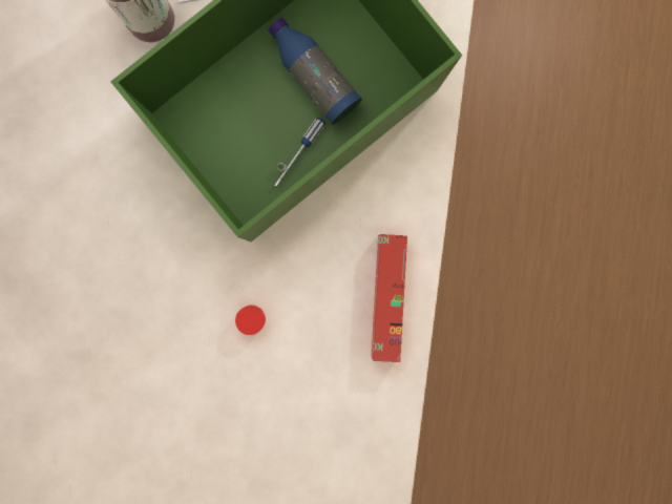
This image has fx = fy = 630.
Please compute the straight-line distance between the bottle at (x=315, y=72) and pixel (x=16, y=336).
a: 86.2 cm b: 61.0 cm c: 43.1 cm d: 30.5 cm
b: 61.0 cm
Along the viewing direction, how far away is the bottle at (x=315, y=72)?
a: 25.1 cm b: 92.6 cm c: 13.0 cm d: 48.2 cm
b: 92.6 cm
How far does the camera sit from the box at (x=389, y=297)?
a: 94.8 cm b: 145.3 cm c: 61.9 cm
a: 94.8 cm
